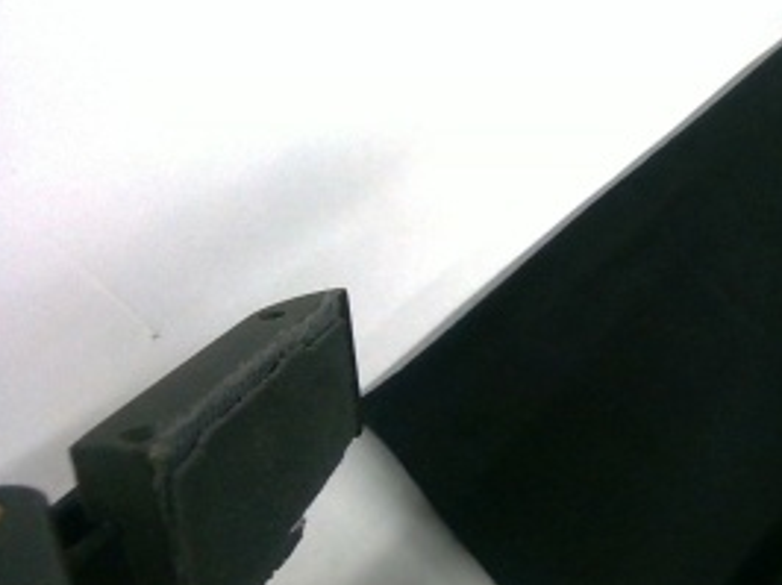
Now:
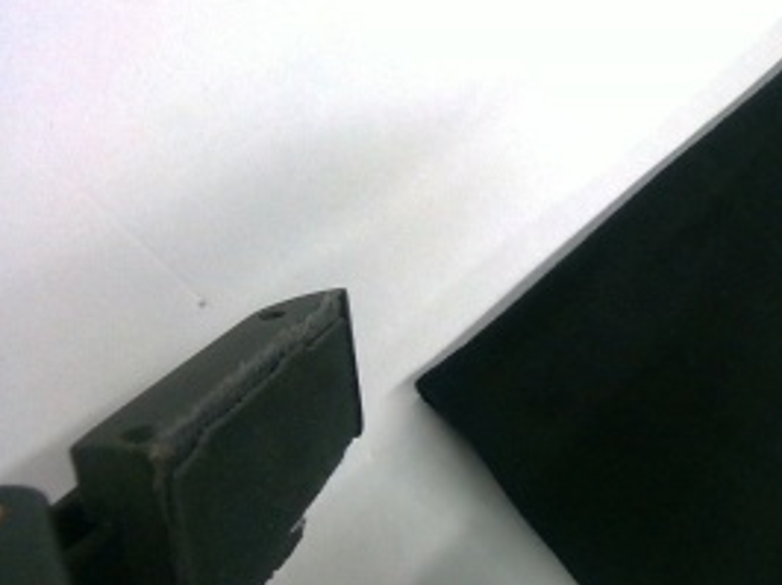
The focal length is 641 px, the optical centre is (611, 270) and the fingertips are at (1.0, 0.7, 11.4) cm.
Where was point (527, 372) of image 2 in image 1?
[456, 395]
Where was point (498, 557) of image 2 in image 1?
[429, 564]
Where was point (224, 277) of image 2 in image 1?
[176, 311]
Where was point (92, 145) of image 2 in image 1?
[52, 189]
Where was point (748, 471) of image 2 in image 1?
[663, 483]
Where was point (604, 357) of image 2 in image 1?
[530, 380]
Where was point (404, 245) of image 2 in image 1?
[345, 278]
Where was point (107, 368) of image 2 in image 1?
[64, 398]
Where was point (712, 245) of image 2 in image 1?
[638, 273]
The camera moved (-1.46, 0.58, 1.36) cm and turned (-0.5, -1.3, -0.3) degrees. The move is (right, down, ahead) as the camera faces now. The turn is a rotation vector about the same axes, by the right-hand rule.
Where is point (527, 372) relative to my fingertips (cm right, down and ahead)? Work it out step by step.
Match in image 1: (456, 395)
Lens distortion: small
With the camera's turn undone = (456, 395) rotated by (0.5, 1.3, 0.3) degrees = (471, 388)
Disparity in x = 471 - 527 = -56 px
Pixels from centre = 471 - 611 = -140 px
Depth = (focal length · move right - pixels from centre · move ahead) / disparity = (641 · (-1.46) - (-140) · 1.36) / (-56) = (-935.86 - (-190.4)) / (-56) = -745.46 / (-56) = 13.3 cm
Right of the camera = (x - centre x) · depth / focal length = (527 - 611) · 13.3 / 641 = -1.7 cm
Down from the camera = (y - centre y) · depth / focal length = (372 - 270) · 13.3 / 641 = 2.1 cm
From the fingertips = (right, down, depth) - fingertips = (-1.7, 2.1, 13.3) - (1.0, 0.7, 11.4) = (-2.7, 1.4, 1.9) cm
Is that point where the fingertips would close? no
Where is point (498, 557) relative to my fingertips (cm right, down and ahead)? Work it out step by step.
Match in image 1: (429, 564)
Lens distortion: small
With the camera's turn undone = (429, 564) rotated by (0.5, 1.3, 0.3) degrees = (444, 555)
Disparity in x = 444 - 498 = -54 px
Pixels from centre = 444 - 611 = -167 px
Depth = (focal length · move right - pixels from centre · move ahead) / disparity = (641 · (-1.46) - (-167) · 1.36) / (-54) = (-935.86 - (-227.12)) / (-54) = -708.74 / (-54) = 13.1 cm
Right of the camera = (x - centre x) · depth / focal length = (498 - 611) · 13.1 / 641 = -2.3 cm
Down from the camera = (y - centre y) · depth / focal length = (557 - 270) · 13.1 / 641 = 5.9 cm
From the fingertips = (right, down, depth) - fingertips = (-2.3, 5.9, 13.1) - (1.0, 0.7, 11.4) = (-3.3, 5.2, 1.7) cm
Is that point where the fingertips would close? no
